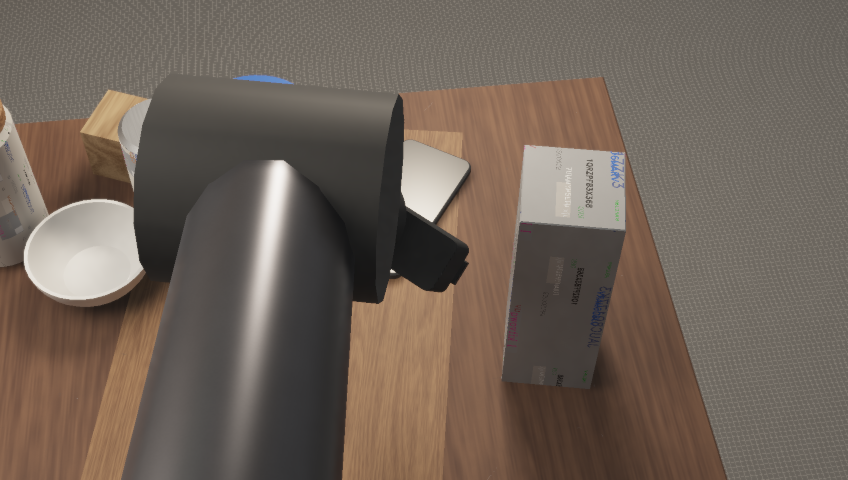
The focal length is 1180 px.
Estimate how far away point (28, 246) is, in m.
0.97
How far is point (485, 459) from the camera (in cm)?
89.3
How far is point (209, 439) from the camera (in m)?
0.41
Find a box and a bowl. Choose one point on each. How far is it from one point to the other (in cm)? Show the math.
Box: pixel (563, 264), depth ≈ 80.8 cm
Bowl: pixel (85, 253), depth ≈ 100.5 cm
Difference across the image ≈ 38.5 cm
Depth difference = 100.5 - 80.8 = 19.7 cm
Total distance = sqrt(difference across the image^2 + depth difference^2) = sqrt(38.5^2 + 19.7^2) = 43.2 cm
